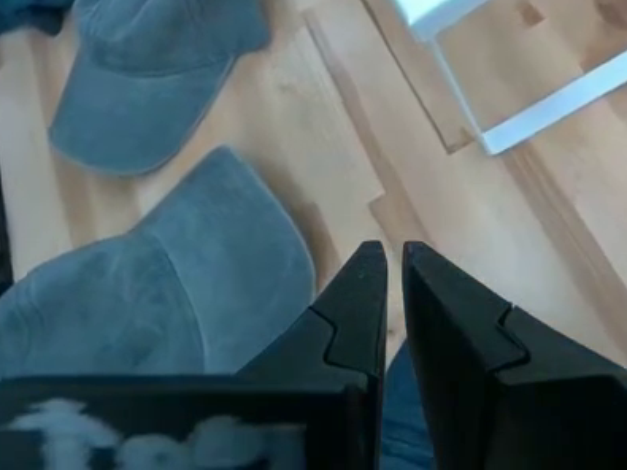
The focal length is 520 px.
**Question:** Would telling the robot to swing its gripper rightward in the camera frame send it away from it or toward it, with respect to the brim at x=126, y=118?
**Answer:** Away from it.

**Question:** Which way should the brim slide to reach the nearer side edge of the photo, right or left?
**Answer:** Left.

